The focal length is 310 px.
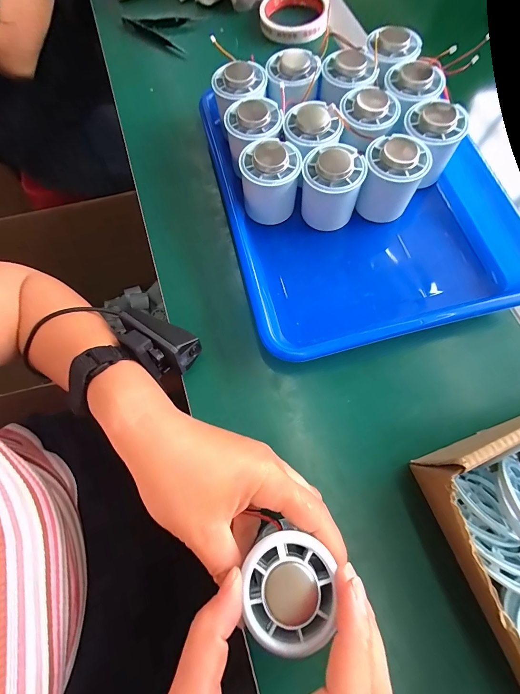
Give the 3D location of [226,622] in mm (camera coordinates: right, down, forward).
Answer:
(-17, 140, 156)

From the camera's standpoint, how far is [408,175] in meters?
0.259

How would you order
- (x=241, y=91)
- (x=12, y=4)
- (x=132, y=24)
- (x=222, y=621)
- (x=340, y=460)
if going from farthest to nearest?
(x=12, y=4), (x=132, y=24), (x=241, y=91), (x=340, y=460), (x=222, y=621)

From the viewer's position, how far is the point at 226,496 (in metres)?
0.177

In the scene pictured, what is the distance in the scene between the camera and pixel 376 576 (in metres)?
0.218

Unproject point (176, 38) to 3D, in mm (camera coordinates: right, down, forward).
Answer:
(-114, -420, 418)

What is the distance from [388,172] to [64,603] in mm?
407

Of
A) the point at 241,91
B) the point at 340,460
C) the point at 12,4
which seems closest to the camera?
the point at 340,460

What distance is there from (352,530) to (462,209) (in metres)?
0.322

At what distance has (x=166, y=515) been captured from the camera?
175 millimetres

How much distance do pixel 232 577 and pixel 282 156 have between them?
1.009 ft

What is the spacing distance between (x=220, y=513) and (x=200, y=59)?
516 mm

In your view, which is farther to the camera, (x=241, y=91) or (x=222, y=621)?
(x=241, y=91)

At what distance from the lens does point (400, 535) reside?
22.3 centimetres

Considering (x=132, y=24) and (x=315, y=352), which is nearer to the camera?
(x=315, y=352)

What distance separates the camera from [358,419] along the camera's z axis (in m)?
0.254

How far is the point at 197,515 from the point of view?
6.86 inches

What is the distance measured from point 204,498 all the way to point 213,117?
0.387 metres

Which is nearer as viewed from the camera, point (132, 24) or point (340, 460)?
point (340, 460)

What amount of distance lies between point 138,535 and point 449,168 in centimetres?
53.4

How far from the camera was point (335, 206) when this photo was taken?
0.921 ft

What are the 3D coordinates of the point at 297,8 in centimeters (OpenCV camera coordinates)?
(5.3, -47.7, 43.3)

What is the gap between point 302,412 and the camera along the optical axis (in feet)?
0.851
